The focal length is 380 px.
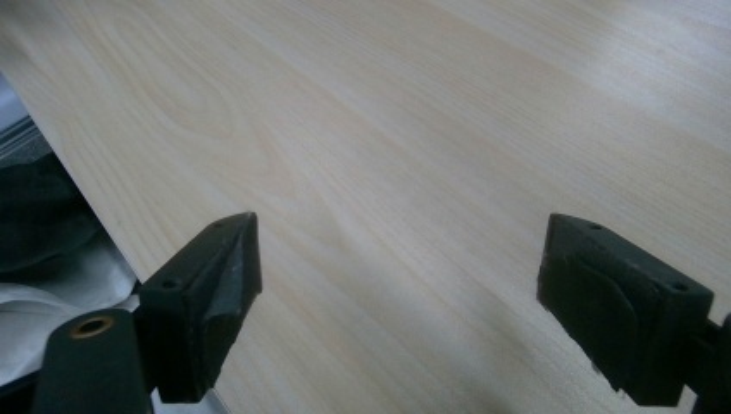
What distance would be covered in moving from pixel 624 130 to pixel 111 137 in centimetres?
23.0

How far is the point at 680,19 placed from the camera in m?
0.18

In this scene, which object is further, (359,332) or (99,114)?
(99,114)

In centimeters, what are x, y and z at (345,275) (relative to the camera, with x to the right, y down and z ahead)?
(-0.7, 2.5, 13.6)

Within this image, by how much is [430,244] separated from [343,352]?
0.05 meters

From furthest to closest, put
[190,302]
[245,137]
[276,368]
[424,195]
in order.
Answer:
[245,137]
[424,195]
[276,368]
[190,302]

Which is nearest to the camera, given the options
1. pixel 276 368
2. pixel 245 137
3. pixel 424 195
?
pixel 276 368

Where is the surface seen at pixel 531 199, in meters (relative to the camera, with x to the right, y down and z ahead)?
(0.064, -0.003, 0.143)

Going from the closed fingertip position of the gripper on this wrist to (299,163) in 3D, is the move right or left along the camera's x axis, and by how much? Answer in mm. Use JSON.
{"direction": "left", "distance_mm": 37}

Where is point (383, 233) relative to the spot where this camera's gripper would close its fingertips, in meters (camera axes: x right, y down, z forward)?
(-0.002, 0.004, 0.029)

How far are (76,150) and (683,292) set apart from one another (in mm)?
224

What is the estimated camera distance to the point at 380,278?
0.13 meters

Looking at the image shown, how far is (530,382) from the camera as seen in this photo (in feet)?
0.38

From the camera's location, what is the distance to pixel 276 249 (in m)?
0.14

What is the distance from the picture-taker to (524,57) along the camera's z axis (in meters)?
0.18

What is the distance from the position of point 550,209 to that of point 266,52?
0.15 m

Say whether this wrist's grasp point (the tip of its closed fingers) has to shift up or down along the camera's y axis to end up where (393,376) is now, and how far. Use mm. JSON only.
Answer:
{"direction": "down", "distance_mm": 48}

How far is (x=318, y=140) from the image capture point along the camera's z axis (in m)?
0.17

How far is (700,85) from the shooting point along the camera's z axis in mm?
162

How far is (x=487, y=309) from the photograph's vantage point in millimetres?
126

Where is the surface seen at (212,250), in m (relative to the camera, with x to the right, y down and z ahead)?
(-0.031, 0.009, 0.076)

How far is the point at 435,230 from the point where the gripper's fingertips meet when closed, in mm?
34

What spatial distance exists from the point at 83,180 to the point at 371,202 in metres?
0.13

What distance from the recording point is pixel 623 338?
6.9cm

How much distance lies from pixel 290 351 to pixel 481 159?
0.10 meters

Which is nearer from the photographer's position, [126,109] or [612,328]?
[612,328]
